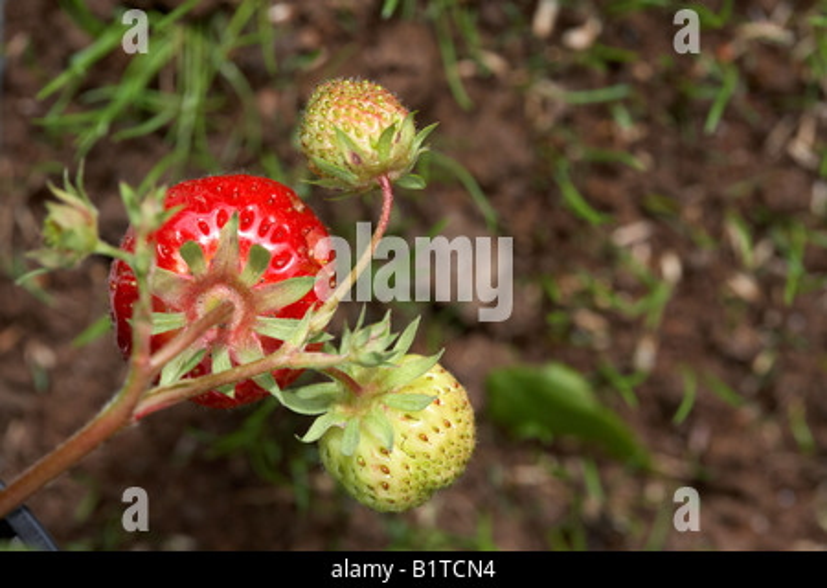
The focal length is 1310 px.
What's the range from the camera to the green leaf @ (557, 408)?
=> ~28.1 cm
the depth at the strawberry calyx @ (219, 291)?
=> ~18.7 cm
How far apart, point to point, are the strawberry calyx @ (219, 291) and the ripe red strawberry @ (226, 271)?
=> ~0.3 cm
Under 12 cm from the camera, the spot at (403, 81)? (yes/no)
=> no
What's farther from the viewpoint: the spot at (684, 311) or the strawberry stem @ (361, 261)?
=> the spot at (684, 311)
Estimate depth: the ripe red strawberry @ (226, 271).
=> ~18.5 cm
Now find how far the unripe green strawberry @ (412, 441) is from the strawberry stem @ (361, 261).
=> ~3.0 cm
